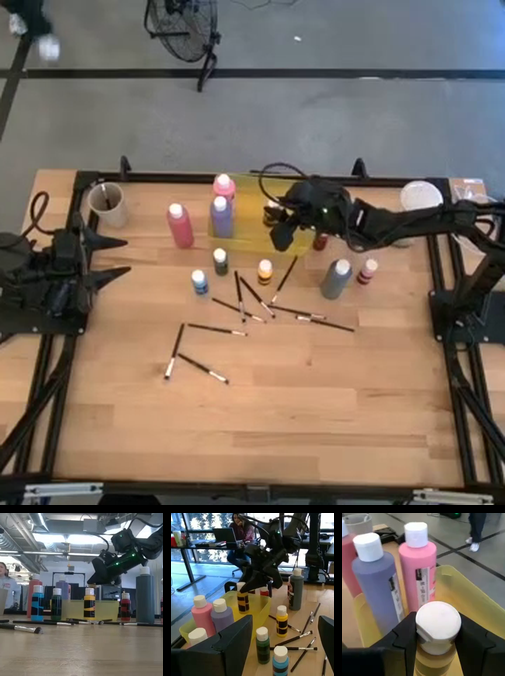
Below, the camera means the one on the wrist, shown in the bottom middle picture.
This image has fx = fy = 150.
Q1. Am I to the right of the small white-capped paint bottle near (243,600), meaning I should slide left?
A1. Yep.

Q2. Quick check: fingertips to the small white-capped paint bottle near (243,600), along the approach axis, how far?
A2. Roughly 31.7 cm.

